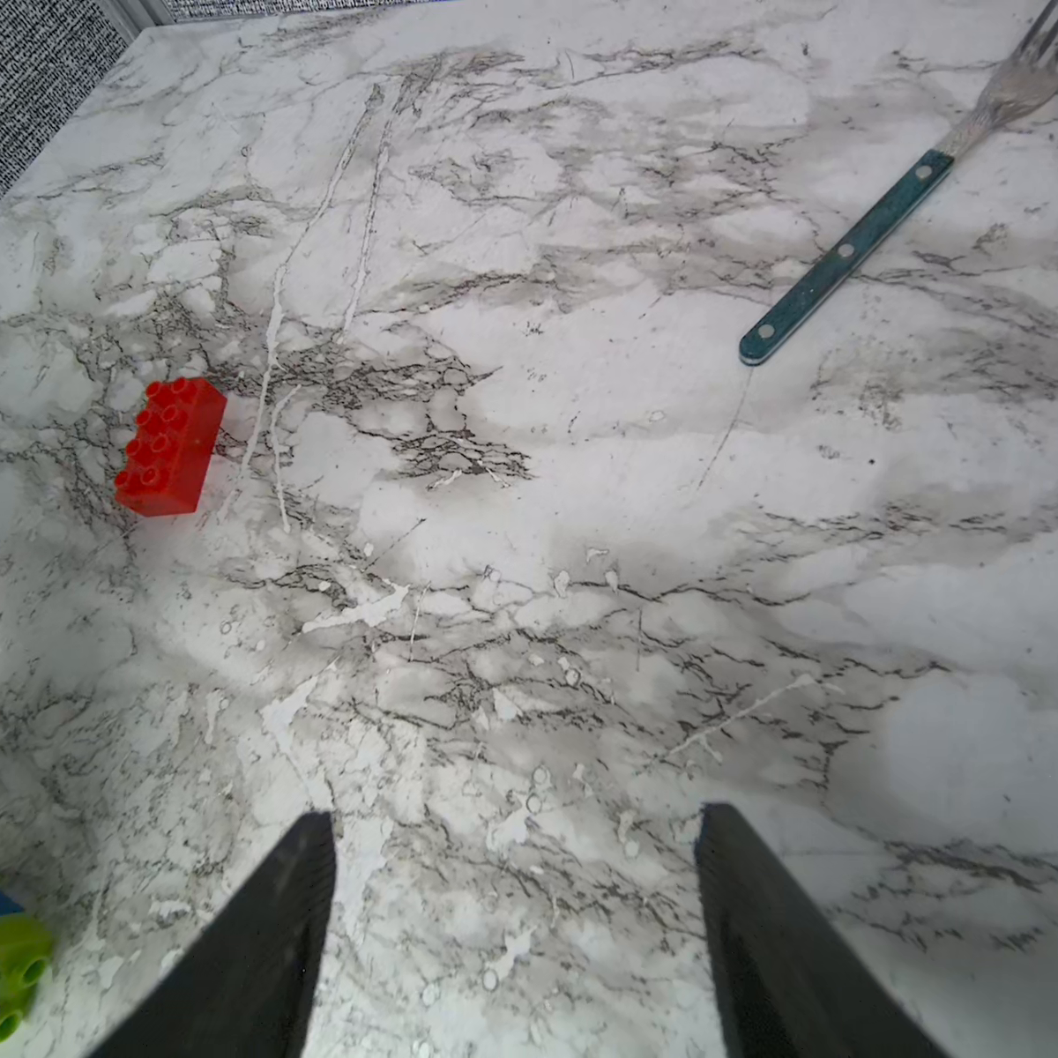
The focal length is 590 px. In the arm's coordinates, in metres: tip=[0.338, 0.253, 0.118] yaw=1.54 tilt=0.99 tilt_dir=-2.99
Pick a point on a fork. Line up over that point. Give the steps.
Fork: at (1028, 78)
Where the gripper would land: (605, 857)
Offset right in the picture ≈ 0.208 m
Offset up in the picture ≈ 0.283 m
Picture right, in the arm's axes = (cos(yaw), sin(yaw)) = (cos(1.54), sin(1.54)) = (0.031, 1.000)
Picture up, in the arm's axes = (-sin(yaw), cos(yaw)) = (-1.000, 0.031)
Move = offset right × picture right + offset up × picture up = 0.208 × (0.031, 1.000) + 0.283 × (-1.000, 0.031) = (-0.277, 0.217) m
Target = tip + move = (0.338, 0.253) + (-0.277, 0.217) = (0.061, 0.470) m
Distance to move = √((-0.277)² + 0.217²) = 0.352 m
Lined up before the move (within 0.02 m)? 0.352 ≥ 0.02, so no
